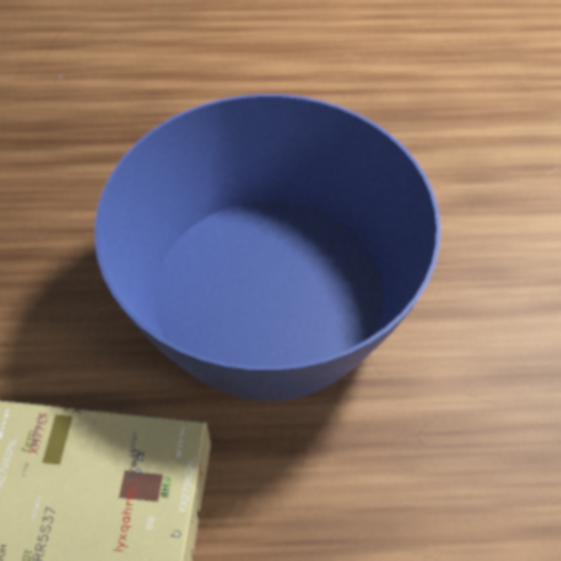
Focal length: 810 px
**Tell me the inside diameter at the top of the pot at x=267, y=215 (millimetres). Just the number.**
117

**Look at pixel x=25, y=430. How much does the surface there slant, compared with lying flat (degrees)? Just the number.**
0

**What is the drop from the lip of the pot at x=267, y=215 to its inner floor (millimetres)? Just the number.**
48

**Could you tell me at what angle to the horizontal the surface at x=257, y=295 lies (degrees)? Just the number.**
0

